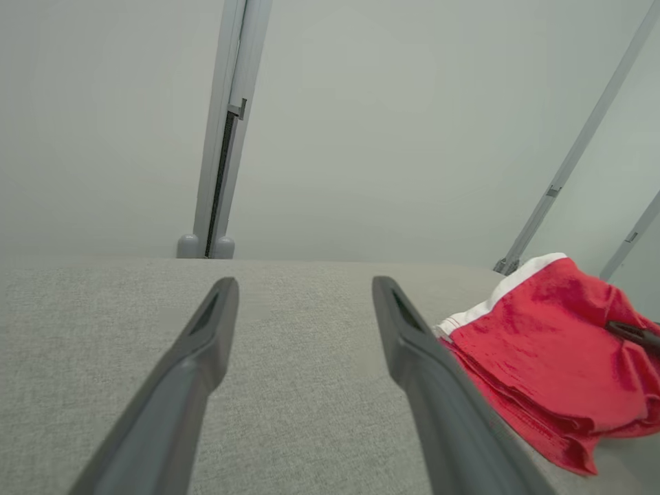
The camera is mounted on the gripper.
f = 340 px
* **can see the post:** Yes.
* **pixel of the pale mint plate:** Pale mint plate not visible.
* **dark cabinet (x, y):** Dark cabinet not visible.
* **point (150,122) z-depth (mm):** 516
